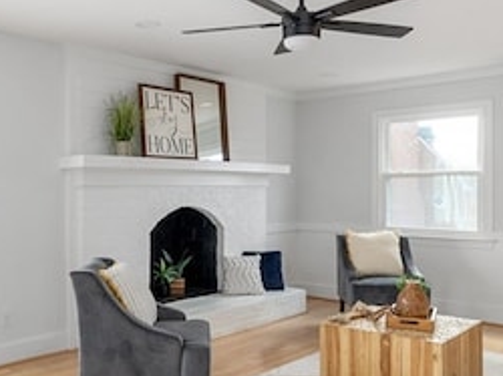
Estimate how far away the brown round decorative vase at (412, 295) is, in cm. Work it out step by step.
Endpoints: (412, 276), (412, 318)
Real size ≈ 24.8 cm
Size in pixels = 318 − 276 = 42 px
Focal length ≈ 610 px
Depth = focal length × real size ÷ size in pixels = 610 × 24.8 ÷ 42 = 360.2 cm
